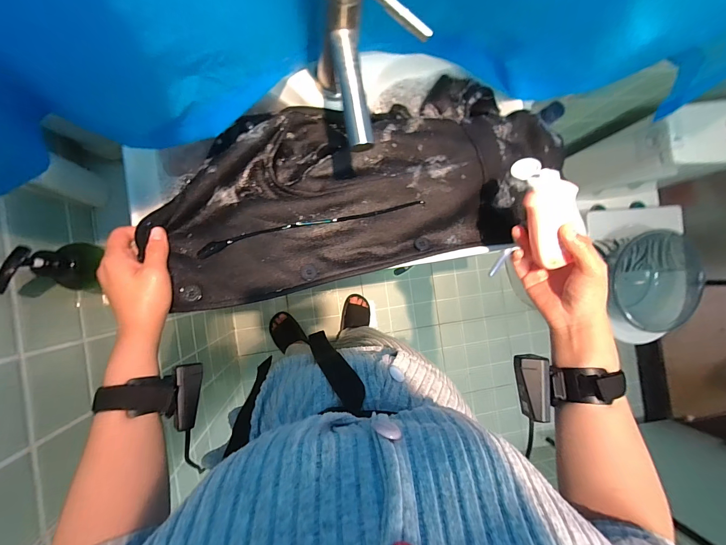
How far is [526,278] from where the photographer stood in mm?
415

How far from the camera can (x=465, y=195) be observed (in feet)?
1.444

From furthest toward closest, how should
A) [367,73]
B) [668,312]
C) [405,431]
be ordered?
[668,312]
[367,73]
[405,431]

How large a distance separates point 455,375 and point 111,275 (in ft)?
4.334

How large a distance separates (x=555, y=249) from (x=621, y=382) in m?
0.153

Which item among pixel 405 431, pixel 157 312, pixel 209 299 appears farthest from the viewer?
pixel 209 299

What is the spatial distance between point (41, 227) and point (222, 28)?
35.1 cm

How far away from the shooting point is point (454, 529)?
0.181 m

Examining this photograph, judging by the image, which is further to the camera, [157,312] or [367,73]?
[367,73]

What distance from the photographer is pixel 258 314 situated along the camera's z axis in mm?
1310

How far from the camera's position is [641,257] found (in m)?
1.018

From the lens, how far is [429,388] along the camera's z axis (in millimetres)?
404

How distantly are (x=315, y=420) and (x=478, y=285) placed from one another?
129.7 centimetres

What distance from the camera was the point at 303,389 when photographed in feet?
1.255

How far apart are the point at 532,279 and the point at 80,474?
49.9 centimetres

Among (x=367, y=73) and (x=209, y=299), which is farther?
(x=367, y=73)

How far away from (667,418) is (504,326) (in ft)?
2.502

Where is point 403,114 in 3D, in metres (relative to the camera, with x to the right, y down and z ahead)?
(0.061, -0.240, 0.496)

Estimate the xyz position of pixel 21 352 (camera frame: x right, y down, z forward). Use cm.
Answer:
(-38.3, 9.0, 36.7)

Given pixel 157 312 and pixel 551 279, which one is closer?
pixel 157 312

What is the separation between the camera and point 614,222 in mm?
1021

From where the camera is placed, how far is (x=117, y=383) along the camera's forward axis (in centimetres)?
31.5

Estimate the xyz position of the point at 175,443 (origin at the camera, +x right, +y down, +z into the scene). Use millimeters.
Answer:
(-393, 358, 684)
